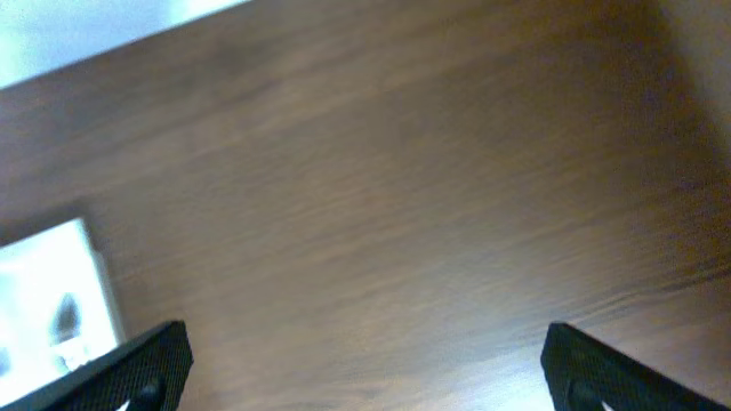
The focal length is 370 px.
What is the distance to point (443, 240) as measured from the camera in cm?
35.2

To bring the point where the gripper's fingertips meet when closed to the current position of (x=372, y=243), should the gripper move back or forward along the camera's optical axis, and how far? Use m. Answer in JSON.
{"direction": "forward", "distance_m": 0.261}

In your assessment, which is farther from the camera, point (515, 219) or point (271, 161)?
point (271, 161)

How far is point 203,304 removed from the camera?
0.362m

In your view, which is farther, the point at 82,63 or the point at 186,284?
the point at 82,63

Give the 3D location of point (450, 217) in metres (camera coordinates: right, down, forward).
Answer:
(0.084, 0.013, 0.353)

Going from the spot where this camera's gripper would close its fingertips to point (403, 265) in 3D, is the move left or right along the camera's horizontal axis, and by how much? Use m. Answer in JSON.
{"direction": "right", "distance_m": 0.040}

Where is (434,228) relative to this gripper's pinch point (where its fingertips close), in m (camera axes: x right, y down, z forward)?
(0.069, -0.011, 0.259)

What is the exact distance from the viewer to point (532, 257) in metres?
0.344

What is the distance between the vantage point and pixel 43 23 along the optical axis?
345 mm

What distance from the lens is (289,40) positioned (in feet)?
1.264

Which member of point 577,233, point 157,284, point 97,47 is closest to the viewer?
point 577,233

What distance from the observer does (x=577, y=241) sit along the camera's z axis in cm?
34.3

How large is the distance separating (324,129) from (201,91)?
13.8 cm

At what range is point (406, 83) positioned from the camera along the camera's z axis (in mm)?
371

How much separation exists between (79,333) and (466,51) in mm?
461

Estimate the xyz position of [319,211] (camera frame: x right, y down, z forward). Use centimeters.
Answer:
(-4.2, 0.8, 36.3)

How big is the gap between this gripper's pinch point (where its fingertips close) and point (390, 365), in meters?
0.275

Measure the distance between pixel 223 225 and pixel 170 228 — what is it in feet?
0.181

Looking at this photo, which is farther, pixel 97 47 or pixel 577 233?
pixel 97 47

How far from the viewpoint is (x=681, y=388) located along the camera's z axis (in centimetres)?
6.1

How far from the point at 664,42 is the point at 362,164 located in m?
0.316

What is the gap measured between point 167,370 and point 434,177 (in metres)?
0.304

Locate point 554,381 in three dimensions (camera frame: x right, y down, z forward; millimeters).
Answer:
(46, 43, 89)

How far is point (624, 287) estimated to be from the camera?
335mm

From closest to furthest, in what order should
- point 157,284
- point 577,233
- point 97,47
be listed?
point 577,233 → point 157,284 → point 97,47

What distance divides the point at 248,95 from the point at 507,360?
1.182 ft
